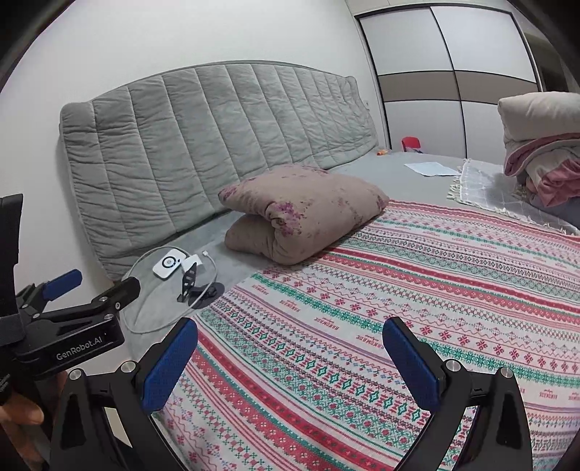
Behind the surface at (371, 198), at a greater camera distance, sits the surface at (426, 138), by 113.5 cm.
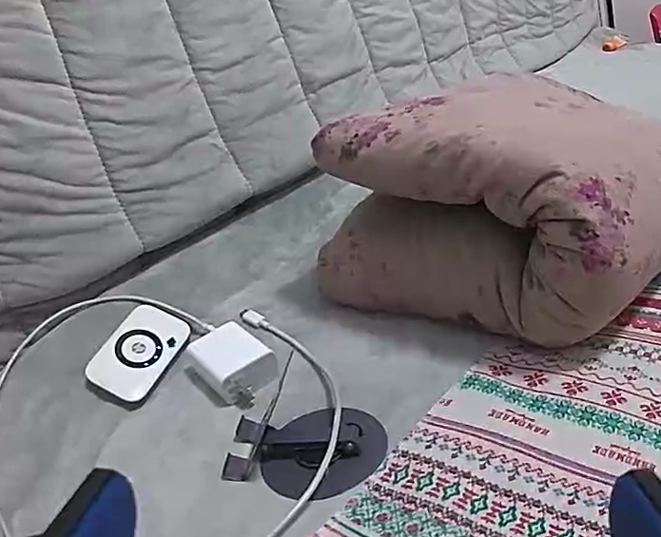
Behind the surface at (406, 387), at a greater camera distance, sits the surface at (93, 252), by 9.8 cm.
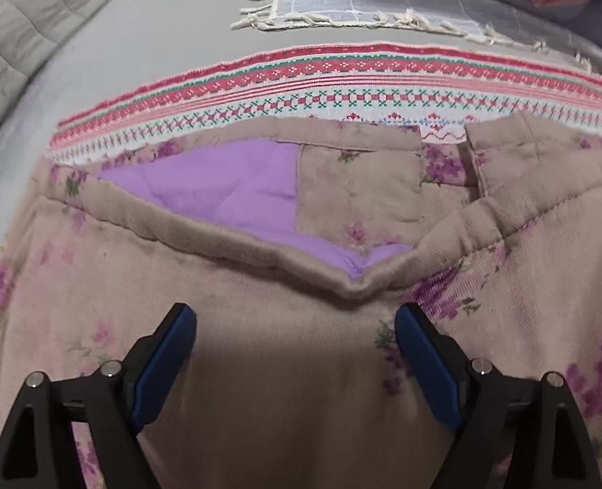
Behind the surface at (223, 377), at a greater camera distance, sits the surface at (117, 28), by 30.4 cm.
